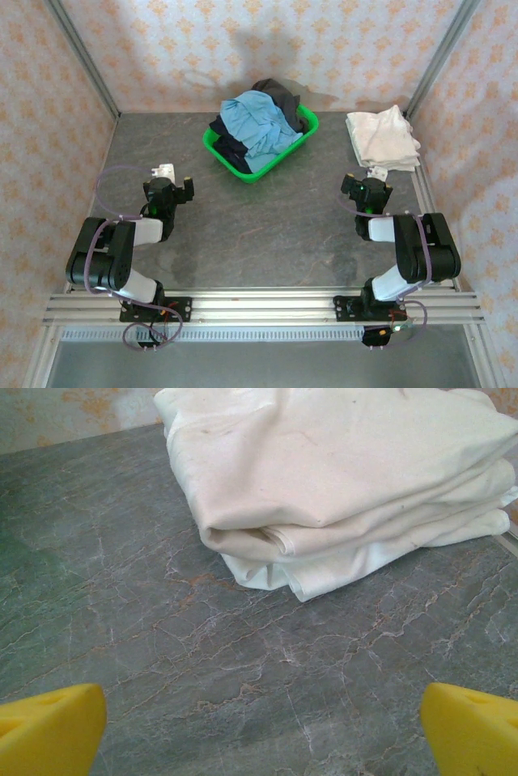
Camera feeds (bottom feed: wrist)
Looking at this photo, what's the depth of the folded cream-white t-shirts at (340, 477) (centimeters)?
19.4
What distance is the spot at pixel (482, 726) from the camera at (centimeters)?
6.9
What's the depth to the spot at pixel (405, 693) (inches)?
6.2
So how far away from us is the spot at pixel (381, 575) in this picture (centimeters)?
20.5
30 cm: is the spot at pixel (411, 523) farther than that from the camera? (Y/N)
N
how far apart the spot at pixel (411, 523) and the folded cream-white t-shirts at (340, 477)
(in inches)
2.1
